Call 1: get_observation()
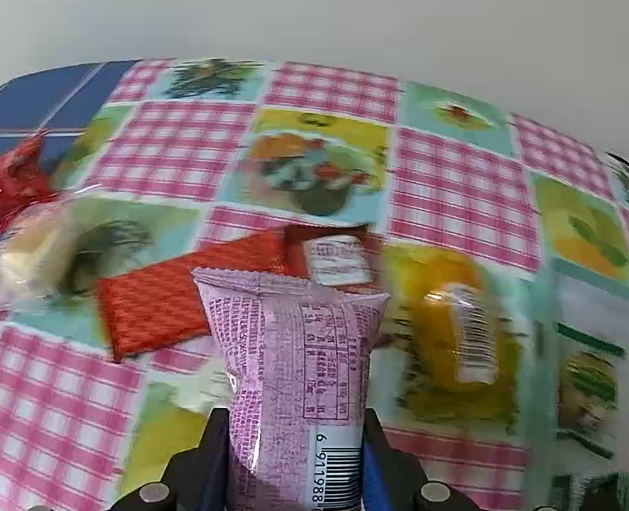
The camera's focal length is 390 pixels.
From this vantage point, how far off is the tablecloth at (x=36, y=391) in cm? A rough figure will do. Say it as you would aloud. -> eighteen centimetres
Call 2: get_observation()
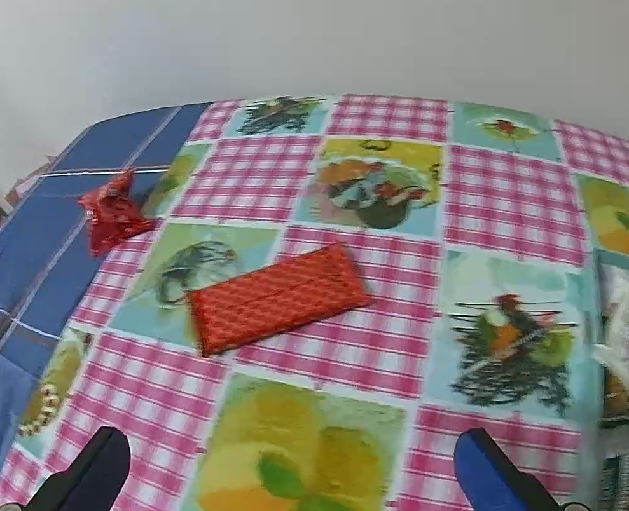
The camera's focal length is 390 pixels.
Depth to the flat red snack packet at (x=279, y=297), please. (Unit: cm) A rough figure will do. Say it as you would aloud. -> twenty-six centimetres
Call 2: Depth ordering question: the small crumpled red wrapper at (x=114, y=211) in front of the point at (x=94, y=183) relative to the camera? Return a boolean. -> true
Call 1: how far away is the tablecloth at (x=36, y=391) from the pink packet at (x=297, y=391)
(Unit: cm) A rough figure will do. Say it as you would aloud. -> nineteen centimetres
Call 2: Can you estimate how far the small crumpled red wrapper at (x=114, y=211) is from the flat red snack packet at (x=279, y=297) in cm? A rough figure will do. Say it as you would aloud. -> twenty centimetres
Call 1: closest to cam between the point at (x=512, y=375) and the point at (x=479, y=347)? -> the point at (x=479, y=347)
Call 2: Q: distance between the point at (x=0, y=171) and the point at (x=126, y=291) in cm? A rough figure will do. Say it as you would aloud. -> one hundred centimetres
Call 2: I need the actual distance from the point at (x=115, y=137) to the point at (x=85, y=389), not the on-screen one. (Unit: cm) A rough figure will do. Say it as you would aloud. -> forty-one centimetres
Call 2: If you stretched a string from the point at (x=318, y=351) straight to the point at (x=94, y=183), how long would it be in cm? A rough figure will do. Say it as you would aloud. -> thirty-eight centimetres
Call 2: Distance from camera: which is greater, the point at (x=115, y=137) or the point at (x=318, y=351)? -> the point at (x=115, y=137)
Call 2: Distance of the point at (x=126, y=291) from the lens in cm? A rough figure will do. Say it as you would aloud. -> thirty-one centimetres
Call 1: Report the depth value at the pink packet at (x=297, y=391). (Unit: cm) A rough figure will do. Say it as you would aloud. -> nine centimetres
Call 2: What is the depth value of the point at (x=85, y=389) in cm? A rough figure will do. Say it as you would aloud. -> twenty-five centimetres
